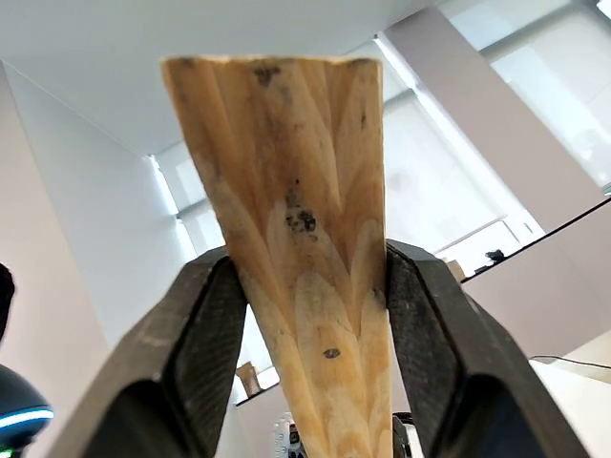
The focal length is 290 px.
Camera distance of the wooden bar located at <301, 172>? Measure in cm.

Roughly 6.6 centimeters.

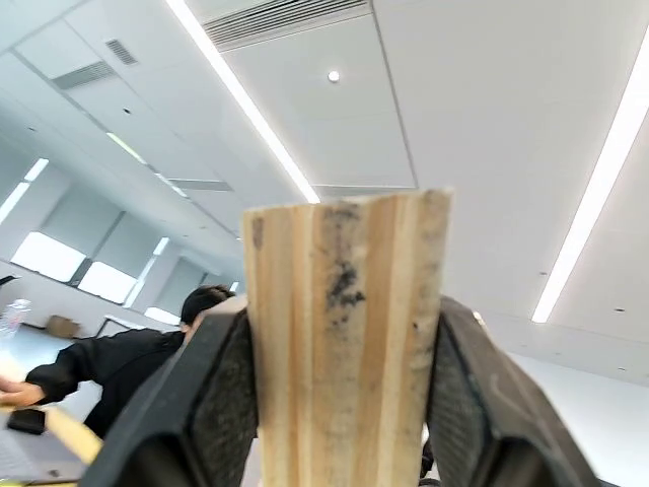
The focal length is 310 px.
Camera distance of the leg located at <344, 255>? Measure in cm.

Roughly 6.6 centimeters.

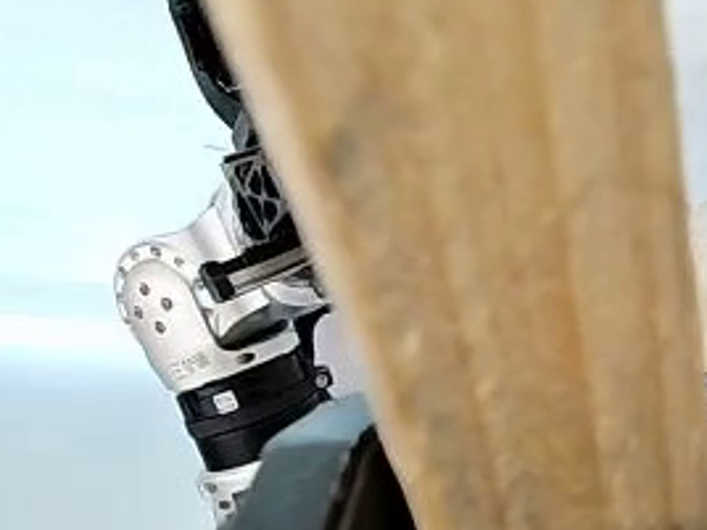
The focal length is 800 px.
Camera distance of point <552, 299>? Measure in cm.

Roughly 5.8 centimeters.

